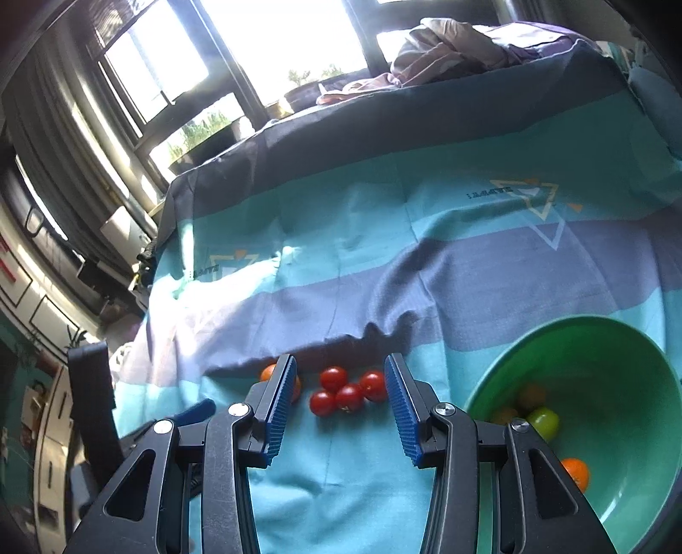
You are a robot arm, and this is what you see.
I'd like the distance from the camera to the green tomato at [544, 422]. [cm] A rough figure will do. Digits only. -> 13
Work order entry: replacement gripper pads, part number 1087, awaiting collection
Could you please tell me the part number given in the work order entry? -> The part number given is 1087.
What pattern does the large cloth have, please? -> Wide stripes with triangle designs
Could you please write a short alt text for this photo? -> A two-fingered gripper reaches toward small red tomatoes on a striped cloth, with a green bowl to the right.
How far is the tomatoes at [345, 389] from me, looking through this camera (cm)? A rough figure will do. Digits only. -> 24
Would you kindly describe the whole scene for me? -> A dark gripper with two fingers is held over a striped fabric, where a cluster of small red tomatoes lies near an orange item. A green bowl on the right holds a few small round items, including a green one and an orange one. Behind the fabric are bright windows, a grey curtain and a heap of crumpled cloth.
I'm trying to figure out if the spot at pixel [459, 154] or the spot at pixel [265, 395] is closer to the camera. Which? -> spot at pixel [265, 395]
